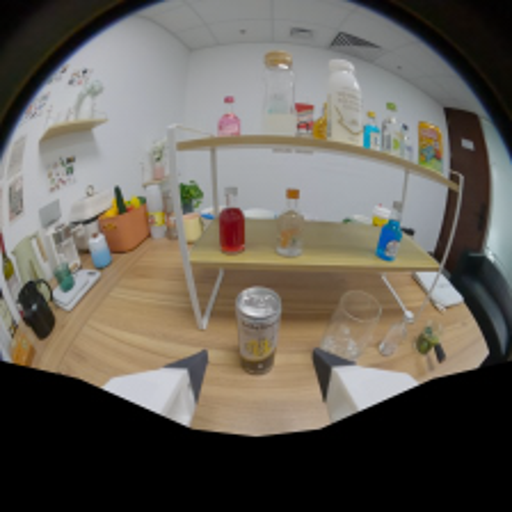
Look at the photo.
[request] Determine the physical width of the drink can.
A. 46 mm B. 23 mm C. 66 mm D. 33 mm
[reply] A.
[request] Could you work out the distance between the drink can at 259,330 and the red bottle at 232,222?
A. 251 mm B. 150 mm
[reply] B.
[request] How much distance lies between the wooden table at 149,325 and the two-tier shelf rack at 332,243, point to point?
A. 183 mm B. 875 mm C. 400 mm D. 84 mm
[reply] C.
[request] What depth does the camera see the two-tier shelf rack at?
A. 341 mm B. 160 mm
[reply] A.
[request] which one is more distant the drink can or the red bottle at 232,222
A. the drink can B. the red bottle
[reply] B.
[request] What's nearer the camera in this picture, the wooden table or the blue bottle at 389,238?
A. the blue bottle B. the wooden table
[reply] A.
